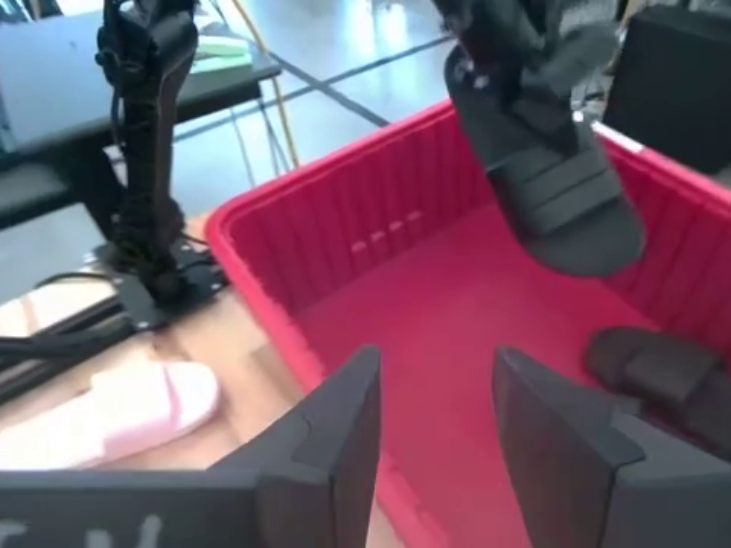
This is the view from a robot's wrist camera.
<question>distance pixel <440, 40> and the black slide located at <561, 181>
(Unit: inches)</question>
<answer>143.0 in</answer>
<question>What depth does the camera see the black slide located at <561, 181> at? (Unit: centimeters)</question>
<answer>39.6 cm</answer>
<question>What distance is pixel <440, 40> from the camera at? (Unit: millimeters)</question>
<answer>3609 mm</answer>
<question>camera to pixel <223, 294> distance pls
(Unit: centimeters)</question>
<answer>73.9 cm</answer>
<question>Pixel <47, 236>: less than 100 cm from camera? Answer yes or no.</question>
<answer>No</answer>
